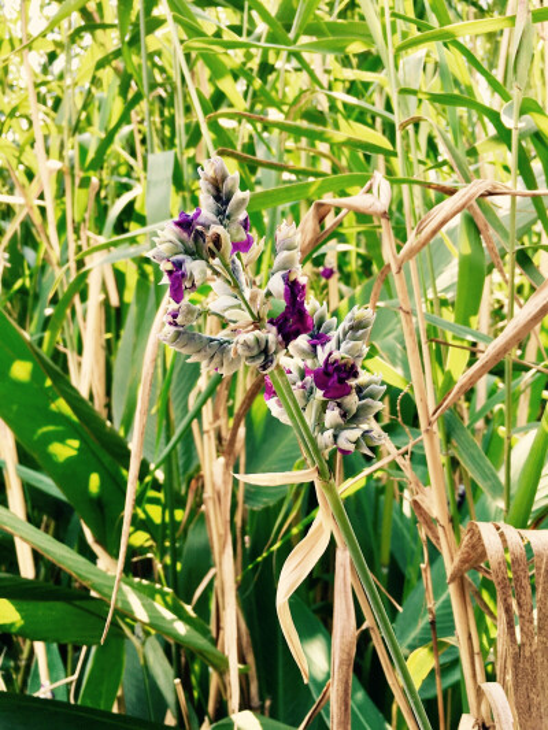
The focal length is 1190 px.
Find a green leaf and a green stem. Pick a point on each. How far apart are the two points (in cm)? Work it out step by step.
Green leaf: pixel (318, 132), depth ≈ 100.6 cm
Green stem: pixel (513, 295), depth ≈ 89.2 cm
Gap across the image ≈ 20.3 cm
Depth gap = 100.6 - 89.2 = 11.4 cm
Distance = √(gap across the image² + depth gap²) = √(20.3² + 11.4²) = 23.3 cm
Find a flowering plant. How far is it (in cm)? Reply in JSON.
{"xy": [251, 322], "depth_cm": 64.3}
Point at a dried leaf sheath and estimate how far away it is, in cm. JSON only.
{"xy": [134, 455], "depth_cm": 79.9}
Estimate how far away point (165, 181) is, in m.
1.135
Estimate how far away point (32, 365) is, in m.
1.239
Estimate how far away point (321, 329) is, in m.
0.705
